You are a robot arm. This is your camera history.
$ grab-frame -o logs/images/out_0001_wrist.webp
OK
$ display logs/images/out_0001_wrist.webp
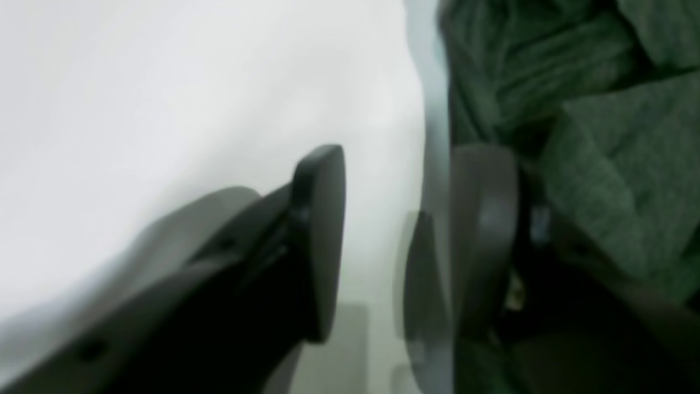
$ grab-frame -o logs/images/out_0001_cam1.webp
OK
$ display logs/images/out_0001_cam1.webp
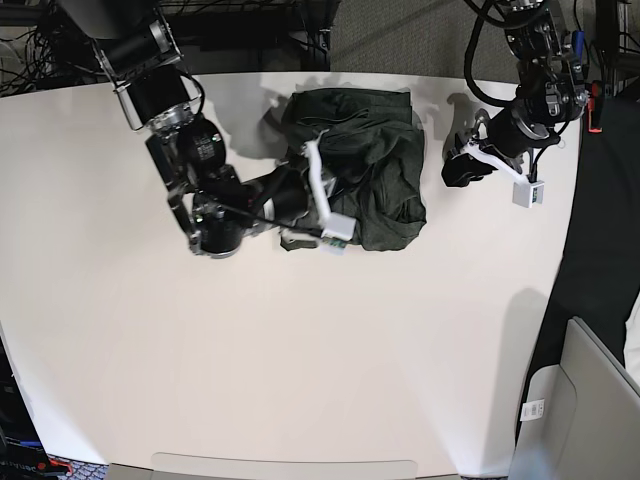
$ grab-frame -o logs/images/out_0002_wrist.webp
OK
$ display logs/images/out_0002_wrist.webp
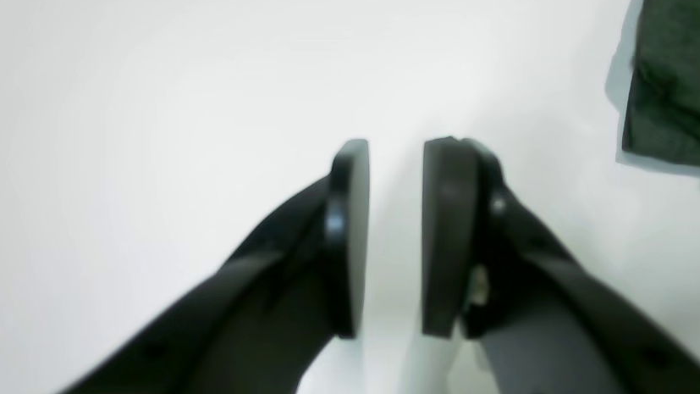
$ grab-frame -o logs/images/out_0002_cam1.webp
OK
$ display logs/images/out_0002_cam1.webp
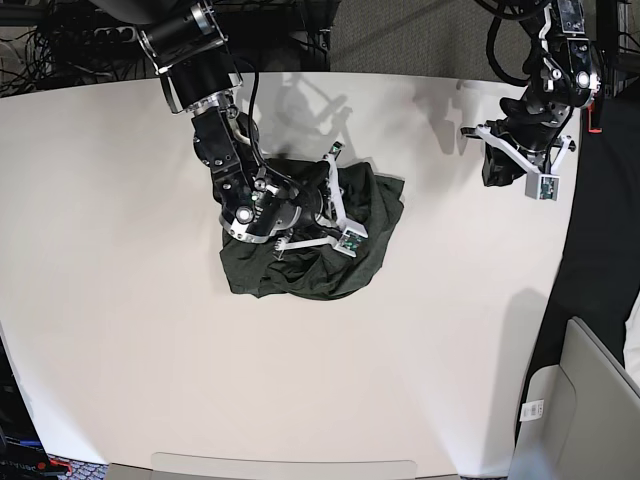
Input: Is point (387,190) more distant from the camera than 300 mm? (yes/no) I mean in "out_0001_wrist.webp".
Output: No.
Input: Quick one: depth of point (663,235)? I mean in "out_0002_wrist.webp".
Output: 178 mm.
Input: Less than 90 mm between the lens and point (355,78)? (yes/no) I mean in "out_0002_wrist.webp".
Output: No.
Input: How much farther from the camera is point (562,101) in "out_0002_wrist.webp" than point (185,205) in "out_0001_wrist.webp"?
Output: 50 mm.
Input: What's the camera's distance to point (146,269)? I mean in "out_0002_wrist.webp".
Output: 187 mm.
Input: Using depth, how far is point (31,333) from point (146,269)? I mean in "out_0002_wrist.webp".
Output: 46 mm.
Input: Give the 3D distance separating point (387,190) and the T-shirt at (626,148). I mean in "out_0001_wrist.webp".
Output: 82 mm.
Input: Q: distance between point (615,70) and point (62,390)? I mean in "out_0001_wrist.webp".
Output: 181 mm.
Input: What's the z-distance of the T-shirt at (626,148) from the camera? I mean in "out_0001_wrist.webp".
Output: 141 mm.
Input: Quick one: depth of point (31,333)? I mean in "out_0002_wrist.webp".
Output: 186 mm.
